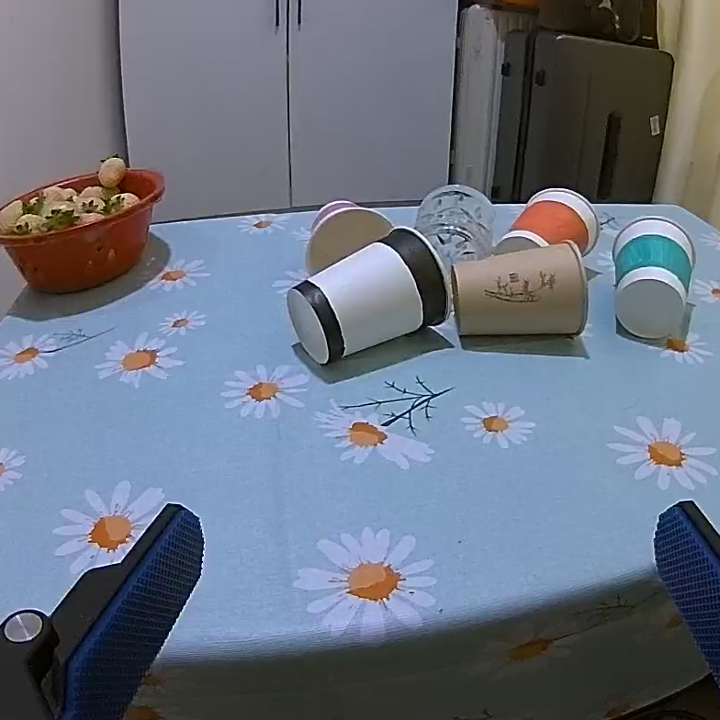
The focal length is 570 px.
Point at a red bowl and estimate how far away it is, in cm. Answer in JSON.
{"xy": [80, 257], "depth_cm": 41.2}
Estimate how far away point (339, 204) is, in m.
0.463
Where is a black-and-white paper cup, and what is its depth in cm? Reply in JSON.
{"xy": [381, 295], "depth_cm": 35.8}
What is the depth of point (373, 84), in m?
1.559
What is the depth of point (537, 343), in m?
0.407
